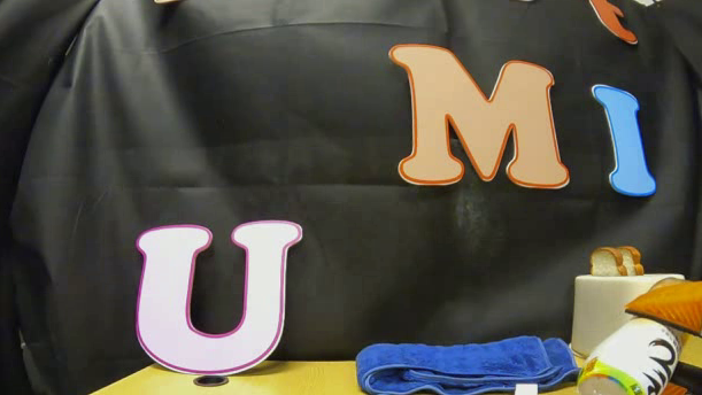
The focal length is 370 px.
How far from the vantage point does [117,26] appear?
608mm

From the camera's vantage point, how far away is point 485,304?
1.958 feet

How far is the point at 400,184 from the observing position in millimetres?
627

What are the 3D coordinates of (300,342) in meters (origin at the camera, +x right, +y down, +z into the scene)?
(-0.088, 0.282, 0.582)

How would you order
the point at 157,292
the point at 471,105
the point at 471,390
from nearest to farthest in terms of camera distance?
the point at 471,390 → the point at 157,292 → the point at 471,105

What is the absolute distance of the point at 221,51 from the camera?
0.661m

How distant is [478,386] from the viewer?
0.386 metres

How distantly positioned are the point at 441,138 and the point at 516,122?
0.170 m

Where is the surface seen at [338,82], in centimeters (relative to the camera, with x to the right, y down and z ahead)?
(-2.2, -24.6, 65.4)

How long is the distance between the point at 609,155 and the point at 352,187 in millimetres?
577

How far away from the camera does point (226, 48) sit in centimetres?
66.2

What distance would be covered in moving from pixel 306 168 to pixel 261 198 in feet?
0.315

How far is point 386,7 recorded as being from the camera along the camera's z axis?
0.706m

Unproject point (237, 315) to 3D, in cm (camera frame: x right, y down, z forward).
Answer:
(-19.3, 21.9, 56.5)

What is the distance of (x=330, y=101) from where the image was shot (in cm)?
64.7

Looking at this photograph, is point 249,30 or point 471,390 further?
point 249,30

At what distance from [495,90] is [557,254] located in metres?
0.382

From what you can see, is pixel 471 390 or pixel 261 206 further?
pixel 261 206

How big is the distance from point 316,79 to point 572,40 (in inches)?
25.92

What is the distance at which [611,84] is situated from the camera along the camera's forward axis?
0.714 meters

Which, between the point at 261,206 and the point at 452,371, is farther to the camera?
the point at 261,206

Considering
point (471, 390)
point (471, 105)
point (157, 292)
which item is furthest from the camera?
point (471, 105)

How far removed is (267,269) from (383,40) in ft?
1.782
